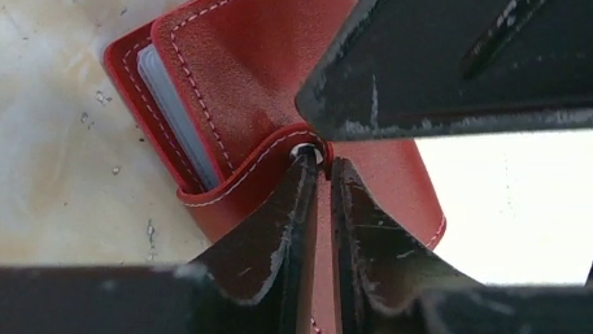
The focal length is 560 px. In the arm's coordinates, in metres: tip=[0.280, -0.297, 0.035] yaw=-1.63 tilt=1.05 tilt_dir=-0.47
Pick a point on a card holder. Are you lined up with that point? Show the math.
Card holder: at (239, 42)
Where the gripper would land if lowered vertically: (319, 173)
Gap right in the picture ~ -0.023 m
Gap up in the picture ~ 0.033 m
Picture right, in the arm's axes = (cos(yaw), sin(yaw)) = (cos(-1.63), sin(-1.63)) = (-0.059, -0.998)
Picture up, in the arm's axes = (-sin(yaw), cos(yaw)) = (0.998, -0.059)
Move = gap right * picture right + gap up * picture up = -0.023 * (-0.059, -0.998) + 0.033 * (0.998, -0.059) = (0.034, 0.021) m
New position = tip + move = (0.280, -0.297) + (0.034, 0.021) = (0.314, -0.276) m
Distance to move = sqrt(0.034**2 + 0.021**2) = 0.040 m
Lined up (within 0.02 m)? 0.040 >= 0.02, so no
